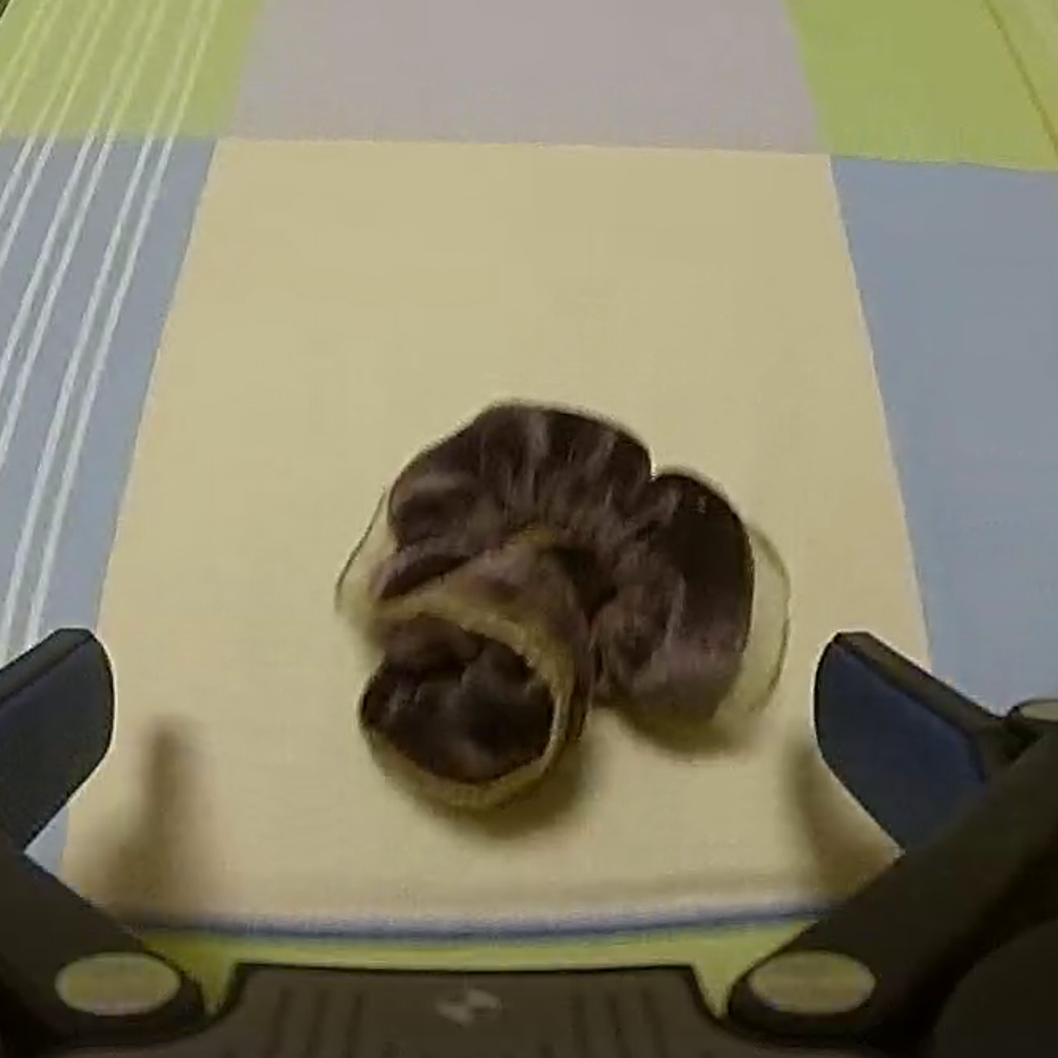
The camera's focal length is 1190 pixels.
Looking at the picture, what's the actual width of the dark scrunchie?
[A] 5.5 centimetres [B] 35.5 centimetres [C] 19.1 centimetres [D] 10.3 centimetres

A

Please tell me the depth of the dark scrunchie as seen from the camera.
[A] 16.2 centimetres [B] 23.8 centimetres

A

